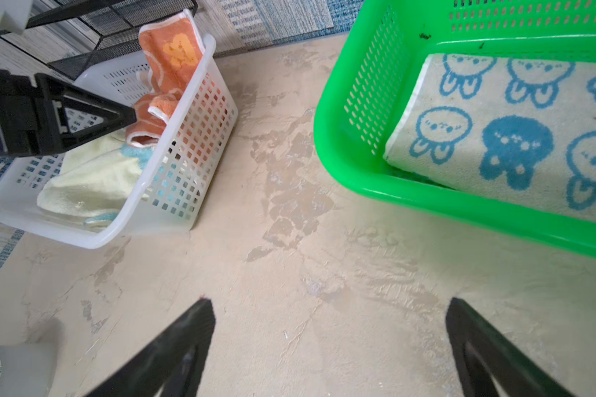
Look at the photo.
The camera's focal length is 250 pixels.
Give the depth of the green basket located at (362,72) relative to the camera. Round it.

23 cm

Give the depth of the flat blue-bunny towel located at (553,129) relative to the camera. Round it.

20 cm

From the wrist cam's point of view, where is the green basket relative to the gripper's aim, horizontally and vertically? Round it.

3 cm right; 6 cm up

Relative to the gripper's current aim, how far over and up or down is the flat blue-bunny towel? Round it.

19 cm right; 3 cm up

